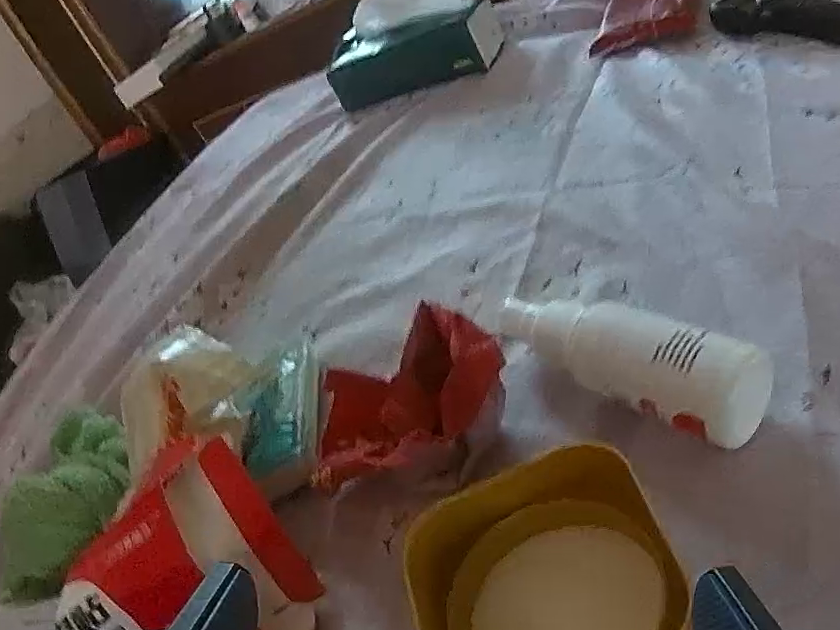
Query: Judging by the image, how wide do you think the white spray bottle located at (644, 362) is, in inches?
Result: about 1.1 inches
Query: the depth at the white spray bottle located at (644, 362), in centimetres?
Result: about 16.5 centimetres
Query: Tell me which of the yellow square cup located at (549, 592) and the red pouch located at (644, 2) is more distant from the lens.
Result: the red pouch
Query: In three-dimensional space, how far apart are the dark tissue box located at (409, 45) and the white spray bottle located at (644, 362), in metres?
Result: about 0.415 metres
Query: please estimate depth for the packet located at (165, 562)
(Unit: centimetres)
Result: about 16.2 centimetres
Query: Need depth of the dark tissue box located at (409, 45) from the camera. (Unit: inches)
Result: about 17.7 inches
